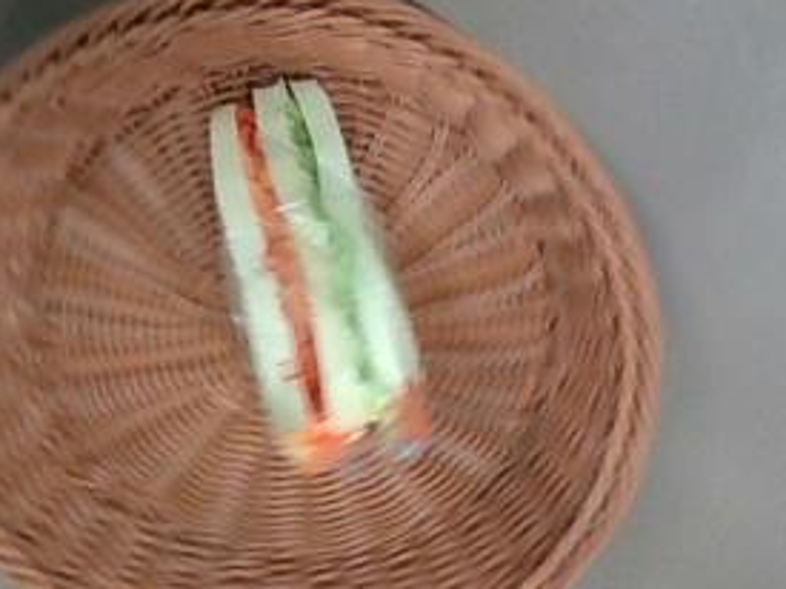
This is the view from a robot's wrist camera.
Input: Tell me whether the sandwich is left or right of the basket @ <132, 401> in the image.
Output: right
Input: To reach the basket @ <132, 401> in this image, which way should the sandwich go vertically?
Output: down
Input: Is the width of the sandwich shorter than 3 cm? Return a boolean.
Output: False
